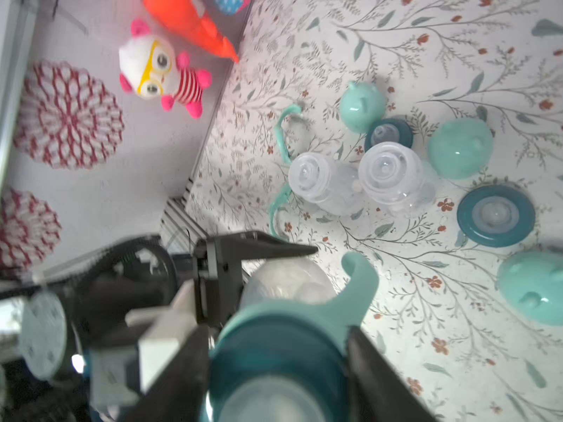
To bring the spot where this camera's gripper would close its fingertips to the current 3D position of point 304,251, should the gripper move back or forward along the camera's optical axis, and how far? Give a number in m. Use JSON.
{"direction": "forward", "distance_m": 0.116}

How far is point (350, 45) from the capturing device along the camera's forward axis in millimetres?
419

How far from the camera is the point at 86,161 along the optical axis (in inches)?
22.05

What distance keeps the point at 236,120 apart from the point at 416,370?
22.34 inches

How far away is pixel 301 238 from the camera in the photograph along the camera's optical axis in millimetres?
446

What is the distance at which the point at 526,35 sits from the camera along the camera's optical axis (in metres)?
0.284

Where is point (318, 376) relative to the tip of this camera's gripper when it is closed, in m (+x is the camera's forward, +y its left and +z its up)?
(-0.013, -0.014, -0.005)

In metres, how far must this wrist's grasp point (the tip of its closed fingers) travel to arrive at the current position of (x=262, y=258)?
0.105

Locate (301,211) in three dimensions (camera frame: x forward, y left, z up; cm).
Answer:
(45.2, -3.7, 0.0)

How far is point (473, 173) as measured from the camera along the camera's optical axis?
0.292 metres

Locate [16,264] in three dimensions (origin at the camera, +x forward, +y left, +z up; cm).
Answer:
(54.4, 62.3, -11.6)

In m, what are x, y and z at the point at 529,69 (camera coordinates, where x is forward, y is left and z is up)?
(0.280, -0.293, 0.156)

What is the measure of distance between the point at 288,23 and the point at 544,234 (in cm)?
55.4

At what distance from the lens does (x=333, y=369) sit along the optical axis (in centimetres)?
8.5

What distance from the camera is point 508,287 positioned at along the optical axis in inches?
9.89

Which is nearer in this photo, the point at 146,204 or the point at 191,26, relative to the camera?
the point at 191,26

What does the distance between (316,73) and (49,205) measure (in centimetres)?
66.4

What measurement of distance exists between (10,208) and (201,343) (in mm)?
690

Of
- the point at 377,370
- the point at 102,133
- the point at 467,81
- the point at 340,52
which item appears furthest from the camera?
the point at 102,133

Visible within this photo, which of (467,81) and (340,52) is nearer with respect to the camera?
(467,81)

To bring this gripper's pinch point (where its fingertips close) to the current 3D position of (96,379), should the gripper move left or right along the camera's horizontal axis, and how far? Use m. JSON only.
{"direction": "left", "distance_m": 0.095}

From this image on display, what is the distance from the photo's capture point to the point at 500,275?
0.270 metres

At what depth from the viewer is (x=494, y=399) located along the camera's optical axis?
27.5cm

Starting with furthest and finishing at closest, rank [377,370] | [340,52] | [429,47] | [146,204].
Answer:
1. [146,204]
2. [340,52]
3. [429,47]
4. [377,370]

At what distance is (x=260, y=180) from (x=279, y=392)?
0.456m

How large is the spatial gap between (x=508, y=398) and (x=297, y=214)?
344 millimetres

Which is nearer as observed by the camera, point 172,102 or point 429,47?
point 429,47
